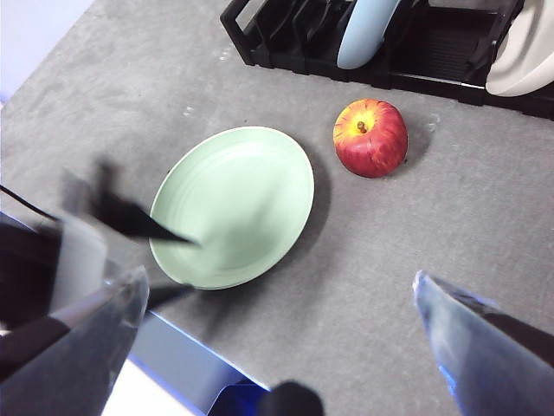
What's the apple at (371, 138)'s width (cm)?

6.7 cm

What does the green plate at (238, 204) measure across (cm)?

20.0 cm

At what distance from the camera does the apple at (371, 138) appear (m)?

0.351 m

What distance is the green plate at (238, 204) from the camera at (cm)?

45.2 cm

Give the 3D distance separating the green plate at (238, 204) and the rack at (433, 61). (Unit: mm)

271 mm

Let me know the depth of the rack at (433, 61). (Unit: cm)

43.8 cm

